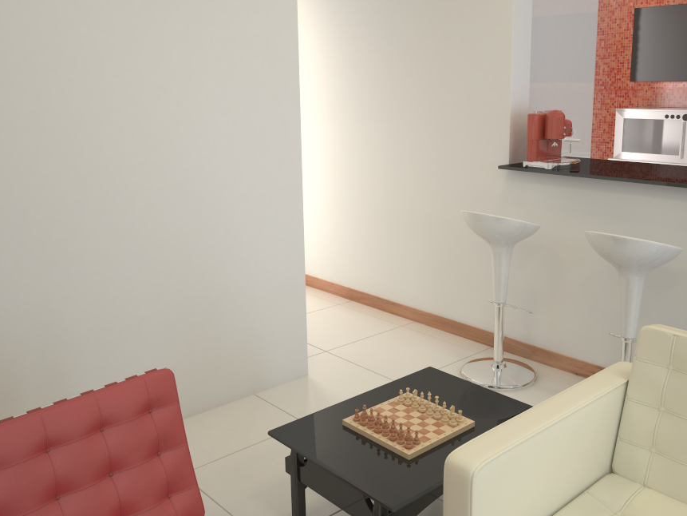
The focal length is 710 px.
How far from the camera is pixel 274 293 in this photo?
400 centimetres

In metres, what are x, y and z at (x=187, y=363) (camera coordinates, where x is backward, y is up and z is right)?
(-3.72, -0.55, -0.81)

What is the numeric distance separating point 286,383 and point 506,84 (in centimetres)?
221

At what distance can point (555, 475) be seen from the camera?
212 cm

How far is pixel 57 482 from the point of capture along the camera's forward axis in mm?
2054

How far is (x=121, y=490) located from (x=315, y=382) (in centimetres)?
207

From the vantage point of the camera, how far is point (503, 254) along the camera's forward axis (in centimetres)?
397

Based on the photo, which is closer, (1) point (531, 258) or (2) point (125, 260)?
(2) point (125, 260)

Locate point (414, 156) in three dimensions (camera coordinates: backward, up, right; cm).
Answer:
(-490, 71, 50)

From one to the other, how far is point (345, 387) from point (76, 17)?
2.38 meters

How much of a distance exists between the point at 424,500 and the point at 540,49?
322 centimetres

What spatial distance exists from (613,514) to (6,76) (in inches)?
109

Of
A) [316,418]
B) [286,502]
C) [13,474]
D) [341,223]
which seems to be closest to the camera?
[13,474]

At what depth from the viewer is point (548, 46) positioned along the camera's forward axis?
15.2 feet

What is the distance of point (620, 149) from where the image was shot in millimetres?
6488

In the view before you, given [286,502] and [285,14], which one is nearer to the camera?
[286,502]

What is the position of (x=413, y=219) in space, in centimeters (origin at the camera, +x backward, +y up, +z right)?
(-501, 28, 50)

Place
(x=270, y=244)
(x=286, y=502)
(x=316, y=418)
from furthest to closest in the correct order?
(x=270, y=244) > (x=286, y=502) > (x=316, y=418)

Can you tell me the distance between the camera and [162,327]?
3.59 metres

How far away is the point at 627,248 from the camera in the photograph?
3.21m

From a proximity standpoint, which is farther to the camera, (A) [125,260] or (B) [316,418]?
(A) [125,260]

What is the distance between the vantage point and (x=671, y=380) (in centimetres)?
222

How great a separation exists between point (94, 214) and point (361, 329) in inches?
90.1
